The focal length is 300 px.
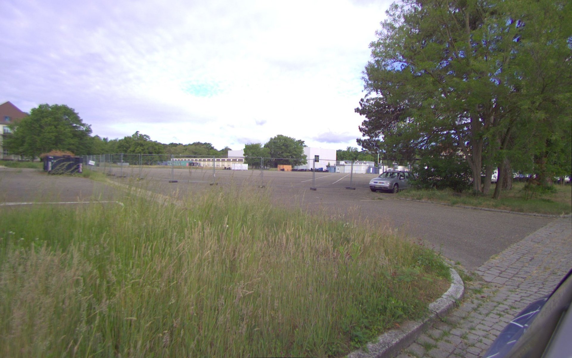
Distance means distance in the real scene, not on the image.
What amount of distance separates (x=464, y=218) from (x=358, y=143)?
15027 mm

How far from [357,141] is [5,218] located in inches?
884

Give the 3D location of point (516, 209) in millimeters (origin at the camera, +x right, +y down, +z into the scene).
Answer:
(9529, 1317, 12039)

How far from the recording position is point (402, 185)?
774 inches

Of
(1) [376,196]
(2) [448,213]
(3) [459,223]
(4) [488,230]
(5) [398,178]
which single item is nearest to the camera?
(4) [488,230]

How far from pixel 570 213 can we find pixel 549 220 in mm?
3030

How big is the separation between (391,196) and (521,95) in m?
7.49

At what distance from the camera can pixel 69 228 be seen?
401cm

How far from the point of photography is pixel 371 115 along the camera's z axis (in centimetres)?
2351

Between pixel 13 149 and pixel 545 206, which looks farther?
pixel 13 149

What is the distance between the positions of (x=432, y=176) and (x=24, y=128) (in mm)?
73902

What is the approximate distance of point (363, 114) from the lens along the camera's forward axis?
24326 mm

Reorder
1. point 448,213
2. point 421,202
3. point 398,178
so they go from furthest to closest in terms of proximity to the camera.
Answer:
point 398,178 > point 421,202 > point 448,213

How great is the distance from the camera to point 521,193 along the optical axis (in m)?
17.8

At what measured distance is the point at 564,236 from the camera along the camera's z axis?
7512mm

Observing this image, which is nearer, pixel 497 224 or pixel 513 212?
pixel 497 224

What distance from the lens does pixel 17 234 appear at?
362 cm

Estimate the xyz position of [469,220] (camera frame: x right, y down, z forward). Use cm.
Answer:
(576, 133, 910)

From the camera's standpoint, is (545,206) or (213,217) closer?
(213,217)

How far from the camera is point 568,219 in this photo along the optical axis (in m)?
10.7

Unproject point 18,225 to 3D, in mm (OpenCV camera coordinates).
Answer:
(-3576, 647, 4011)

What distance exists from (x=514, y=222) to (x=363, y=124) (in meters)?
16.1

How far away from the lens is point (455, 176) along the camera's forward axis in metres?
15.9
